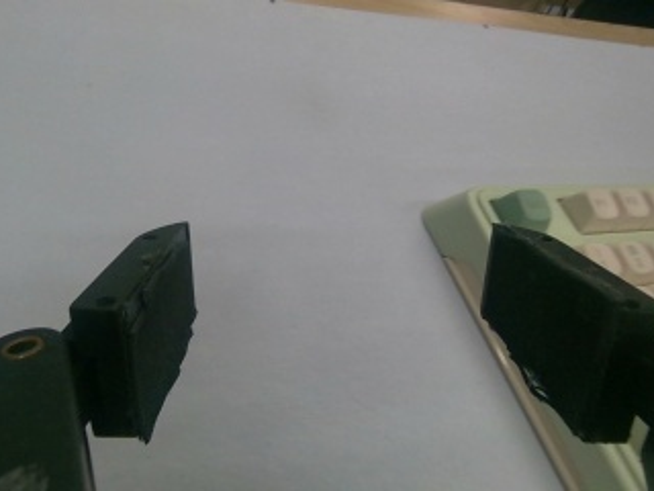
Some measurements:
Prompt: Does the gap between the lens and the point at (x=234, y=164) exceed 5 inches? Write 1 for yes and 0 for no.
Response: 1

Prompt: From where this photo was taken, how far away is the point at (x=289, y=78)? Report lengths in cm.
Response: 27.0 centimetres

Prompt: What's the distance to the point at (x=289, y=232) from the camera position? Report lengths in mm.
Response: 192 millimetres

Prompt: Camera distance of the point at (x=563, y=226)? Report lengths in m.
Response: 0.197 metres

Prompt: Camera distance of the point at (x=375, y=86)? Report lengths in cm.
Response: 29.1 centimetres

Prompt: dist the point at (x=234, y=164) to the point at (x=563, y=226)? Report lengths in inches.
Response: 5.9 inches

